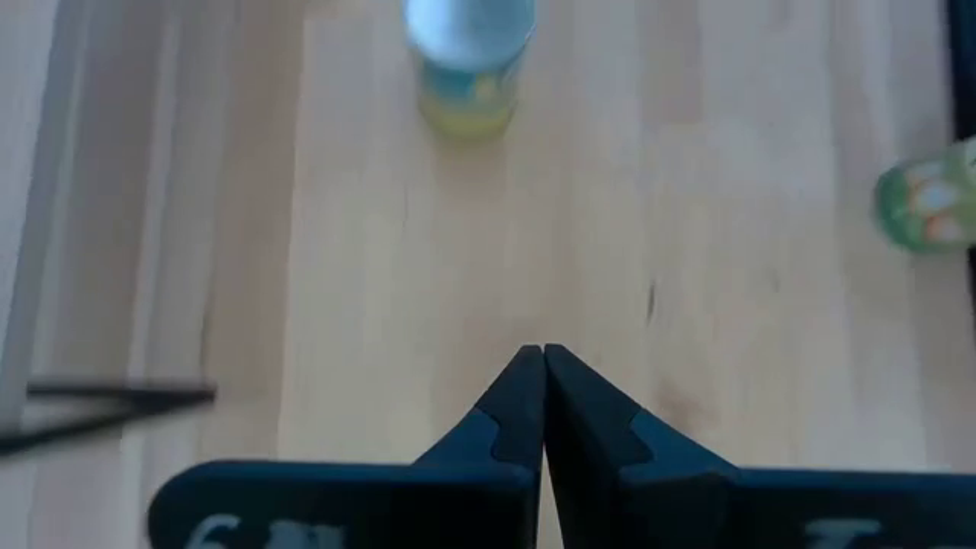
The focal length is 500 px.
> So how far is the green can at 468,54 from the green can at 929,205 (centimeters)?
30.2
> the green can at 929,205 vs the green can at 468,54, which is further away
green can at 929,205
